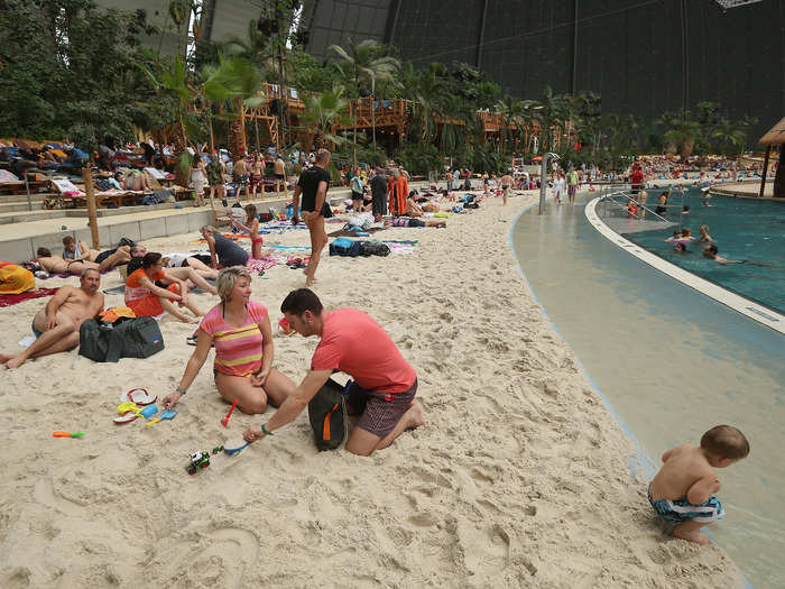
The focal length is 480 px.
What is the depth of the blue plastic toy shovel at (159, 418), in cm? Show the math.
Edge pixels: (145, 424), (177, 413)
True span ~ 23.7 cm
Apparent span = sqrt((177 - 145)**2 + (424 - 413)**2) = 34 px
Depth = focal length * true span / apparent span = 480 * 23.7 / 34 = 334.6 cm
